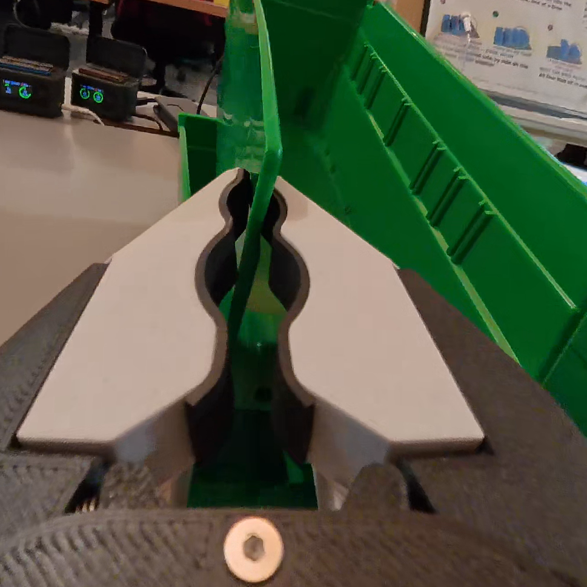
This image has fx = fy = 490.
camera range to the point at (166, 135):
0.592 metres
closer to camera (the point at (92, 515) vs the point at (562, 368)):
The point at (92, 515)
farther object (the point at (151, 168) | the point at (388, 441)):
The point at (151, 168)
range to the point at (482, 135):
0.193 metres
the point at (129, 464) z distance from camera:
0.065 metres
